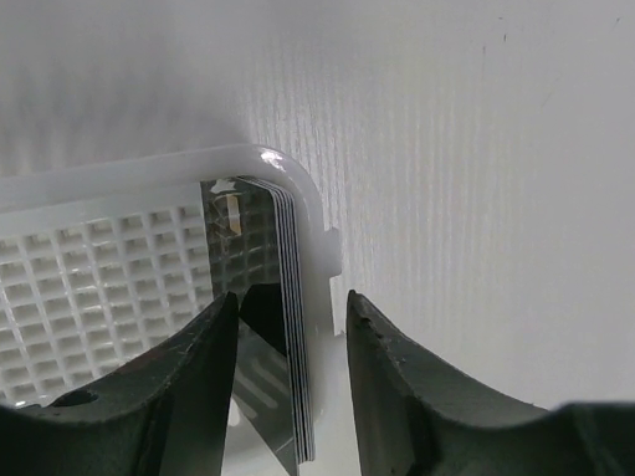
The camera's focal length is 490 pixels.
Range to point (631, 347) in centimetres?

26.2

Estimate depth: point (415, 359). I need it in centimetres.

9.4

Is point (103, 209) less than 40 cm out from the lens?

Yes

